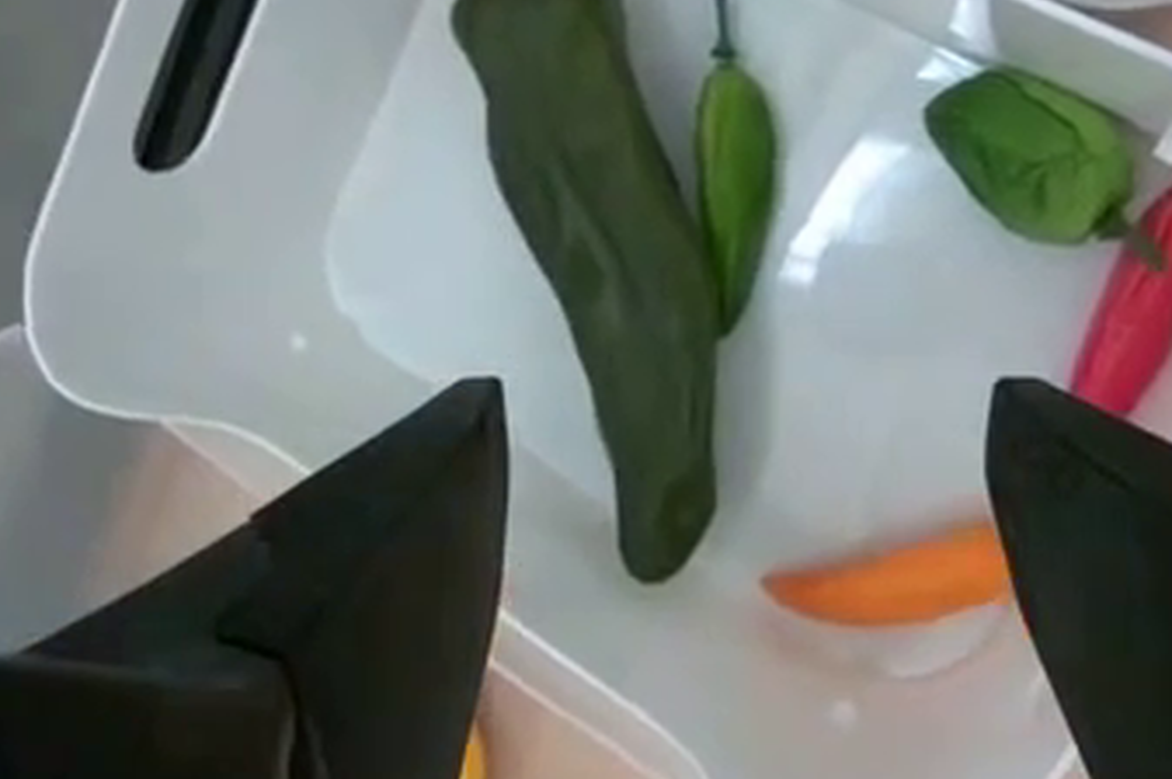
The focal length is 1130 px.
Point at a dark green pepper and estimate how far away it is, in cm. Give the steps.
Position in the image: (592, 231)
Edge pixels: (526, 241), (674, 191)
Size in pixels = √((674 − 526)² + (241 − 191)²) = 156 px
True size ≈ 3.2 cm
Distance from the camera = focal length × true size / size in pixels = 1130 × 3.2 / 156 = 23.2 cm
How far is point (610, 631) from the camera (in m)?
0.216
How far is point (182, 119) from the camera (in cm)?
22.7
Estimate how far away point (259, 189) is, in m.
0.251
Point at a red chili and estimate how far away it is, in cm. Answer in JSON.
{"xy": [1135, 300], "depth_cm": 20.9}
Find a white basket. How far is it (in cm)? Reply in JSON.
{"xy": [182, 213], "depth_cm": 23.5}
